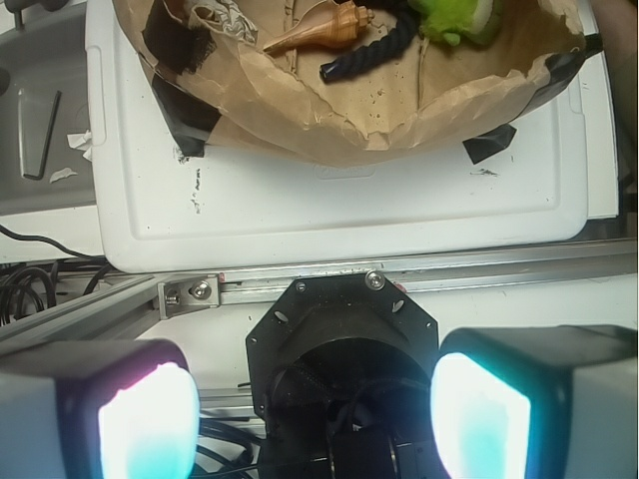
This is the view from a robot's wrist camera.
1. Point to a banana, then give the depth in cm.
I can't see the banana here.
2. Point to a shell, then give the depth in cm.
(324, 27), 24.1 centimeters
